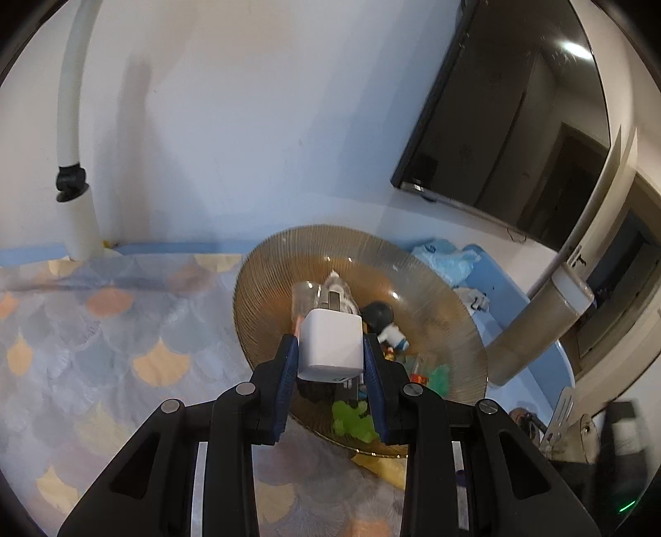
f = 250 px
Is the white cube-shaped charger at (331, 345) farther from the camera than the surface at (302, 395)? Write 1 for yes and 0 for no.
0
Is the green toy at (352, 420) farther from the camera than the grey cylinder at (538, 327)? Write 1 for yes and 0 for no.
0
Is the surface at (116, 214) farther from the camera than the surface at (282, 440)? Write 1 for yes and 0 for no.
1
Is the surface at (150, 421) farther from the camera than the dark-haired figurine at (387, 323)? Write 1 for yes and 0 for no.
0
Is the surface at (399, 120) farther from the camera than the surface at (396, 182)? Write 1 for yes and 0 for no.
1
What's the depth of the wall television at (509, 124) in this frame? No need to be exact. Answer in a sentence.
Along the camera's viewing axis, the wall television at (509, 124) is 22 cm out.
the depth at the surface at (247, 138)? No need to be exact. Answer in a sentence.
The surface at (247, 138) has a depth from the camera of 25 cm.
